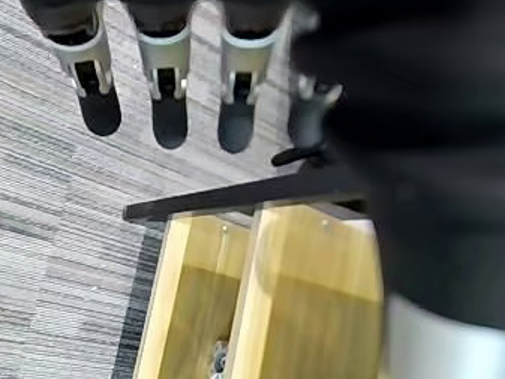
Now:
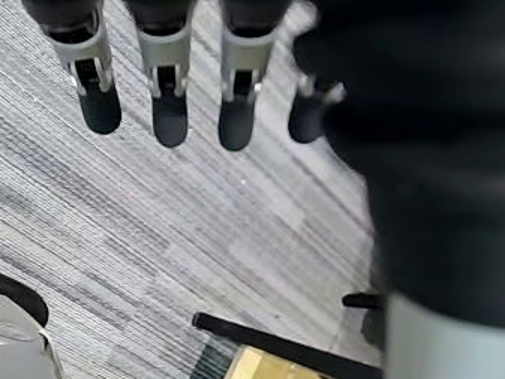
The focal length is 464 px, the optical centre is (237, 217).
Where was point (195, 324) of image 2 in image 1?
[126, 218]
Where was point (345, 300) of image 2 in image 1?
[274, 160]
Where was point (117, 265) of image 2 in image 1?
[24, 180]
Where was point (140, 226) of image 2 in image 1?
[35, 137]
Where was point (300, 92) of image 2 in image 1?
on the gripper
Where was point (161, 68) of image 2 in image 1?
on the gripper
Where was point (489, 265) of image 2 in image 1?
on the gripper
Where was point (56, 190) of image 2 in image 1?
out of view
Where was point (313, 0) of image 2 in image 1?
on the gripper
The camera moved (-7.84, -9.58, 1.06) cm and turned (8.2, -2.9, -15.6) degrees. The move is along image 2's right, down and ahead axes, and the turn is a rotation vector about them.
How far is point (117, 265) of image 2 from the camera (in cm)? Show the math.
Match in image 1: (24, 180)
Lens distortion: small
Without the rotation = (24, 180) rotated by (-8.2, 2.9, 15.6) degrees = (62, 195)
Shift in y = 195 − 265 = -70 px
Pixels from centre = 195 − 217 = -22 px
Depth = (focal length × move down − pixels from centre × move ahead) ÷ shift = (464 × (-9.58) − (-22) × 1.06) ÷ (-70) = (-4445.12 − (-23.32)) ÷ (-70) = -4421.8 ÷ (-70) = 63.2 cm
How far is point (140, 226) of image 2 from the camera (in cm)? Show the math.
Match in image 1: (35, 137)
Lens distortion: small
Without the rotation = (35, 137) rotated by (-8.2, 2.9, 15.6) degrees = (85, 158)
Shift in y = 158 − 226 = -68 px
Pixels from centre = 158 − 217 = -59 px
Depth = (focal length × move down − pixels from centre × move ahead) ÷ shift = (464 × (-9.58) − (-59) × 1.06) ÷ (-68) = (-4445.12 − (-62.54)) ÷ (-68) = -4382.58 ÷ (-68) = 64.4 cm
